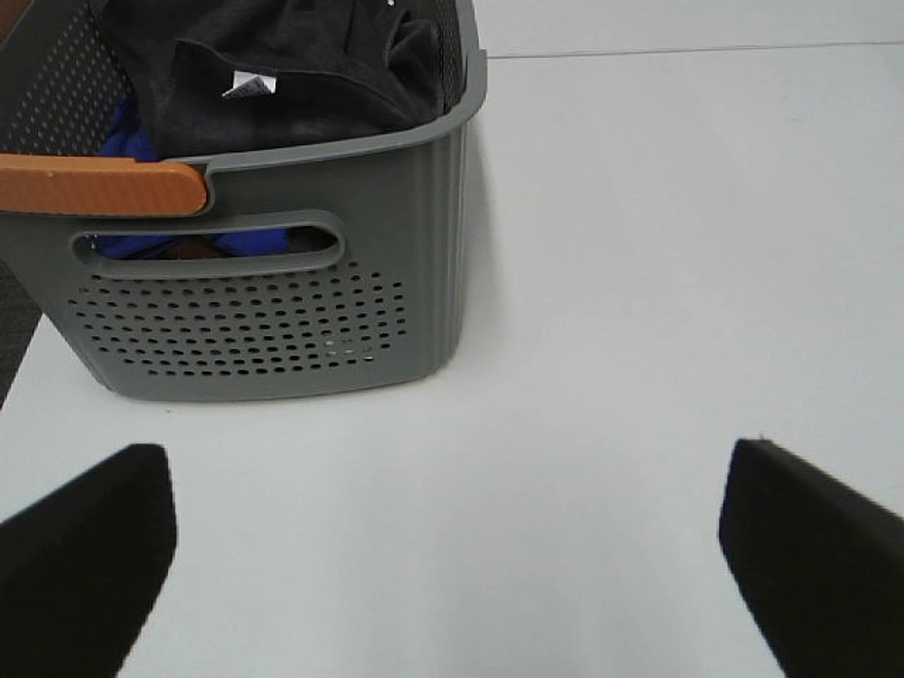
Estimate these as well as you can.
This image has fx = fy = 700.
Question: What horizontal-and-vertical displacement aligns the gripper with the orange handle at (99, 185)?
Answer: Slide 136 mm to the left and 19 mm up.

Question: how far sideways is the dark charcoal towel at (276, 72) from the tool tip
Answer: Best guess: 103 mm to the left.

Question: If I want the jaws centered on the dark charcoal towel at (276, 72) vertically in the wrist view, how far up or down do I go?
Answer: 55 mm up in the tool frame.

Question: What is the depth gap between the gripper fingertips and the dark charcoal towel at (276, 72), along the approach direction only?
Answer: About 359 mm.

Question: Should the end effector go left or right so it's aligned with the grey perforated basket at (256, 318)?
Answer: Left, no doubt.

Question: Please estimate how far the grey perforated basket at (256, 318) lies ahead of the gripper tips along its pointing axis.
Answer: 237 mm ahead.

